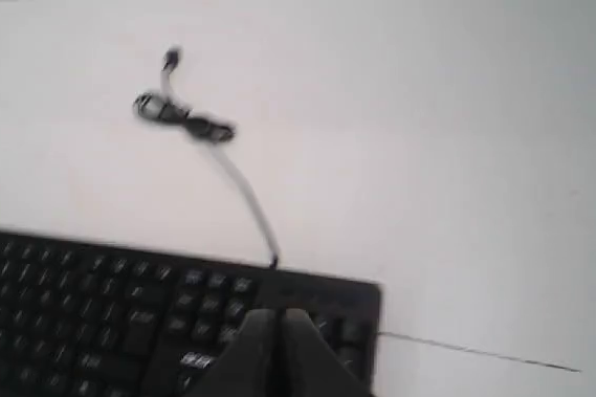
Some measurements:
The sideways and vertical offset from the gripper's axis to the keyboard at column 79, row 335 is 13.4cm left and 12.6cm down.
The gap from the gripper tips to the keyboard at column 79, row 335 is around 28.7cm.
